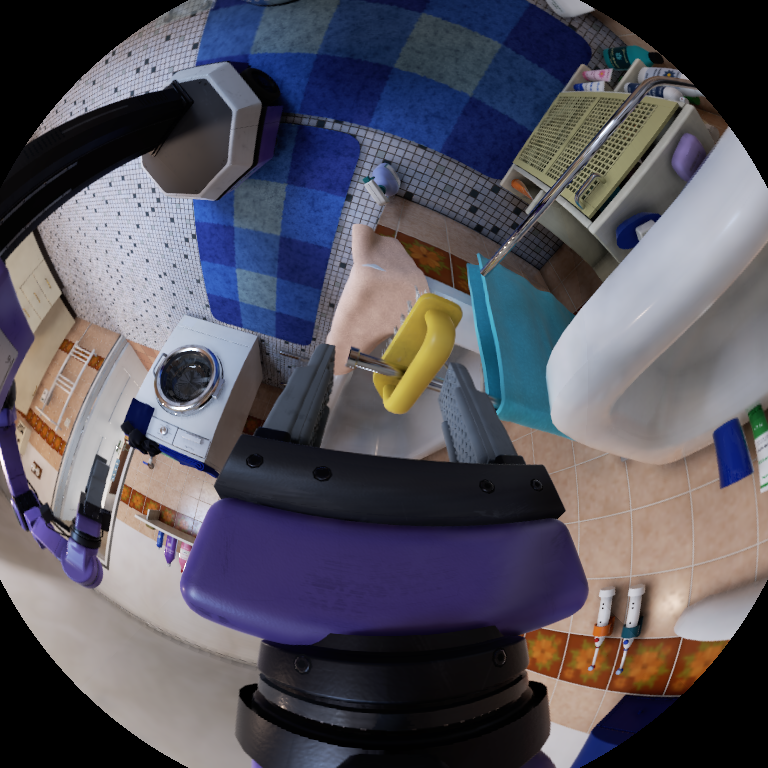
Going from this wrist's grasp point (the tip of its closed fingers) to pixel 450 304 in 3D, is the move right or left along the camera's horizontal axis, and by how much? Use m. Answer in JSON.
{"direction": "right", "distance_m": 0.060}

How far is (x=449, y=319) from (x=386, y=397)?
11.9 cm

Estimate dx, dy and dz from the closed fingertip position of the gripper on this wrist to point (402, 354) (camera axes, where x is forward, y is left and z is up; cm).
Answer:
(13.1, -1.7, 2.6)

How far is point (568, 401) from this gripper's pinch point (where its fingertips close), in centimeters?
13.1

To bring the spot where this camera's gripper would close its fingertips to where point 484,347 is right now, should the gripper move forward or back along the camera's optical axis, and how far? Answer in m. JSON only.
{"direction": "forward", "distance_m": 0.213}

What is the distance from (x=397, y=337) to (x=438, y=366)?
0.06 m

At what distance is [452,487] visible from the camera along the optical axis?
61 mm

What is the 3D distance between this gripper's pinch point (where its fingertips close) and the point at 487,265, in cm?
22.8

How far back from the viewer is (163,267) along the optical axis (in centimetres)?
102.8

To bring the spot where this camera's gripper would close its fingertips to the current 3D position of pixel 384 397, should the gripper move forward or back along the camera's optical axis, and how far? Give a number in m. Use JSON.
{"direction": "forward", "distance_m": 0.152}

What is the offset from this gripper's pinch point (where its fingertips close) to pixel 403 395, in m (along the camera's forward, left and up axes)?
(0.109, -0.016, -0.018)

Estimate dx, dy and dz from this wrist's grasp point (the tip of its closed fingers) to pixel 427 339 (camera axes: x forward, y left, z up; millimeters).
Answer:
(65, -34, 32)

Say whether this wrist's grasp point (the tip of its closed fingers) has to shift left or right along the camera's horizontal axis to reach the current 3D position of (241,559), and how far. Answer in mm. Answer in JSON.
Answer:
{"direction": "left", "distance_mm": 31}

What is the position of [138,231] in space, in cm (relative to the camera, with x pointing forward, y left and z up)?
(78.9, 135.9, 84.4)

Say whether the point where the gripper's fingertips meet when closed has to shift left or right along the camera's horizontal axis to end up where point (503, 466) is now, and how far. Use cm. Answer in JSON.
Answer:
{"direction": "right", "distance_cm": 3.2}

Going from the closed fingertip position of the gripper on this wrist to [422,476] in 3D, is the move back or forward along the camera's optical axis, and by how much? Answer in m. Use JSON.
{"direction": "back", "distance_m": 0.090}

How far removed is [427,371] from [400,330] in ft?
0.19

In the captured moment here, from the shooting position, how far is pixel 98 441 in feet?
4.75

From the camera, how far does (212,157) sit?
41.7 cm

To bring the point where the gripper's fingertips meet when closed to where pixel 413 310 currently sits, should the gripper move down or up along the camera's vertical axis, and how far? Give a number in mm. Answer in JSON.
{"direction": "up", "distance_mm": 65}
